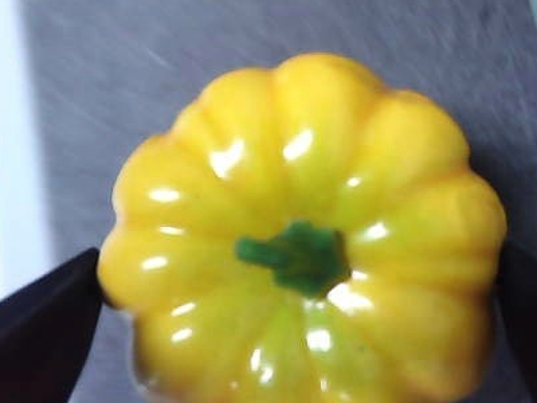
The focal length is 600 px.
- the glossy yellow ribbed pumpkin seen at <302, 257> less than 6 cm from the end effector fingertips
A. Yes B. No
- A. Yes
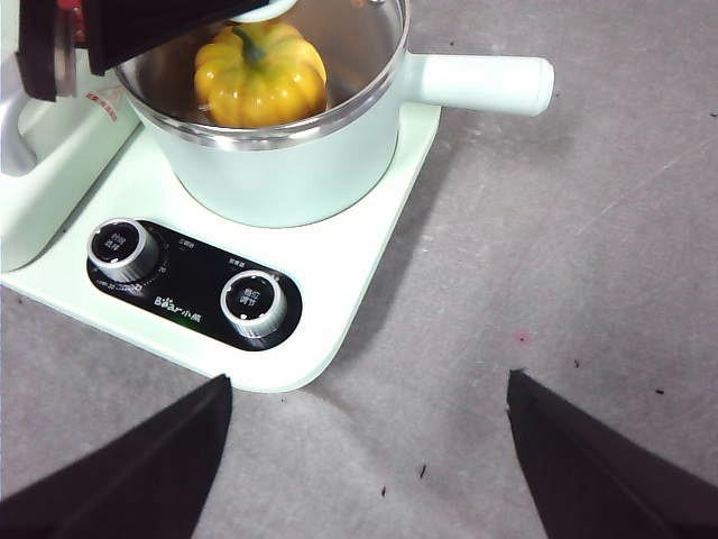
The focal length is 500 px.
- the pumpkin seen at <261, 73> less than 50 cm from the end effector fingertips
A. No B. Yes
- B. Yes
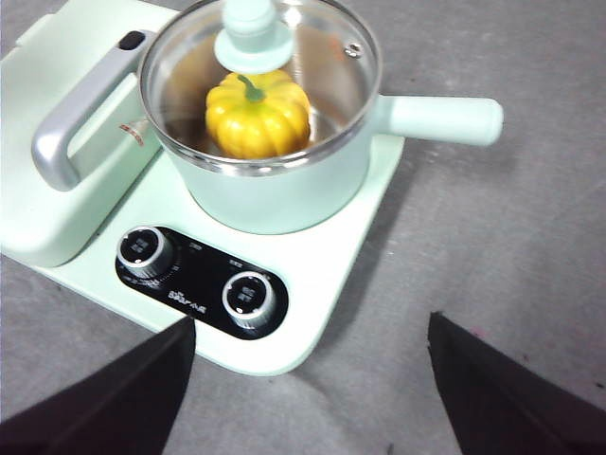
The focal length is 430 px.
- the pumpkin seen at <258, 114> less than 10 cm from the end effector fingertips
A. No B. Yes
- A. No
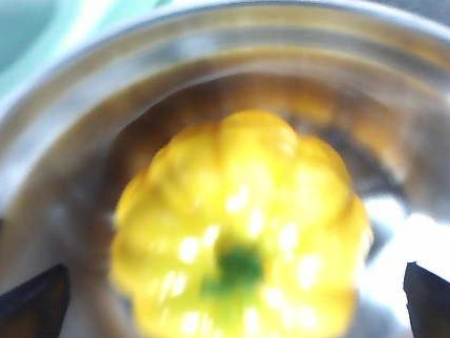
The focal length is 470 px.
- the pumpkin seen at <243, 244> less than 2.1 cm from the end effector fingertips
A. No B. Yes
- B. Yes
